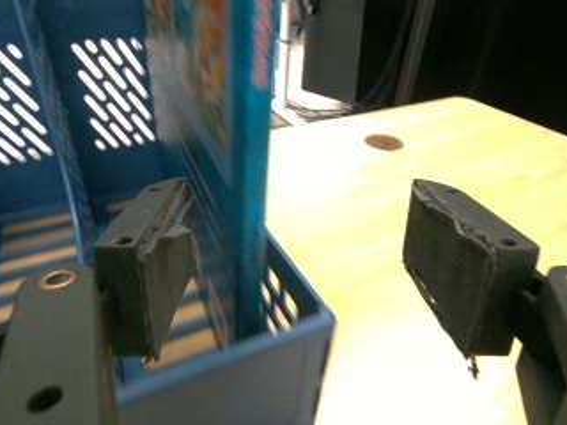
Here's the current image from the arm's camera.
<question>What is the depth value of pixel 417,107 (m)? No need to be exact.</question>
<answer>0.60 metres.</answer>
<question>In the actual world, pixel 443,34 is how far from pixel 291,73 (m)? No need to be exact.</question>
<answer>1.30 metres.</answer>
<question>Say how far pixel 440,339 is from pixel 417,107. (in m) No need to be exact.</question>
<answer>0.44 metres.</answer>
